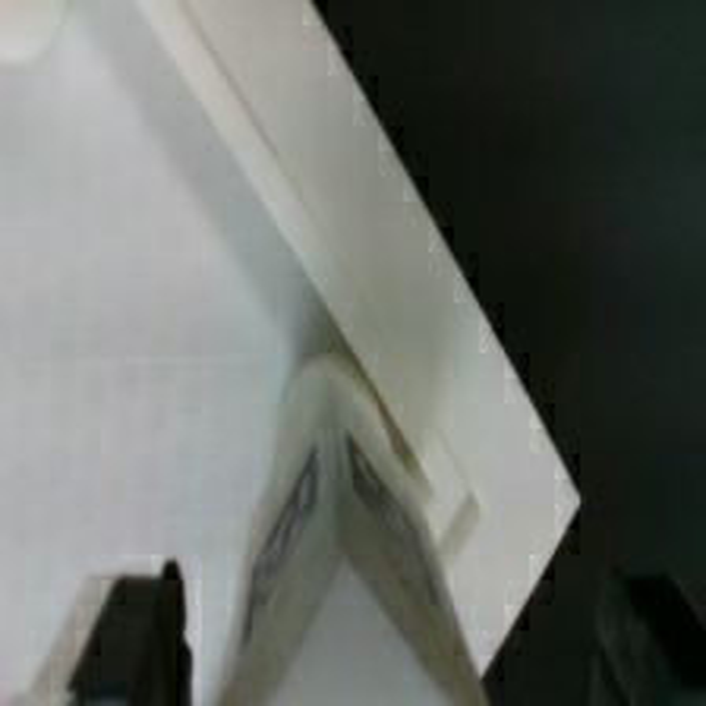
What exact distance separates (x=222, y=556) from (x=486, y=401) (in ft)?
0.279

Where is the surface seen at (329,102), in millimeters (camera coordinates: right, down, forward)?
(-7, -33, 118)

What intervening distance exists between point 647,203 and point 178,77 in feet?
0.471

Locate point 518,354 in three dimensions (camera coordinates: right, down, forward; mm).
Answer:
(51, 1, 159)

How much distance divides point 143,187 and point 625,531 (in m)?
0.166

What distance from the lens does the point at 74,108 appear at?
13.7 cm

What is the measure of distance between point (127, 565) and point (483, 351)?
0.112 metres

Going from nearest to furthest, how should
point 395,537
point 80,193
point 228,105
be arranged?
point 395,537, point 228,105, point 80,193

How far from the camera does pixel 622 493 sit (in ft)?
0.552

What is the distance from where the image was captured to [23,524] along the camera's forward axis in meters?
0.148

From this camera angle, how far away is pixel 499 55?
0.485 feet

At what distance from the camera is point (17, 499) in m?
0.147

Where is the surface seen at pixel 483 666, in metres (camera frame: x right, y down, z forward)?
(0.035, 0.051, 0.141)

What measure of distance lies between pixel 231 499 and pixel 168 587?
0.246ft

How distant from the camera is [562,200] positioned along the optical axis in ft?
0.507

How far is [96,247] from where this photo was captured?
14.2 cm

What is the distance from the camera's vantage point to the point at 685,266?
16.1 centimetres

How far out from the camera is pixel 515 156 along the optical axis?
0.152m

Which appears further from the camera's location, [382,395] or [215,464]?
[215,464]

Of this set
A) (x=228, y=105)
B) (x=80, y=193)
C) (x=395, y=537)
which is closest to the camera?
(x=395, y=537)

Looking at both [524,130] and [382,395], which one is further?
[524,130]

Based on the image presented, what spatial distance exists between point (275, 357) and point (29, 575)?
83 mm
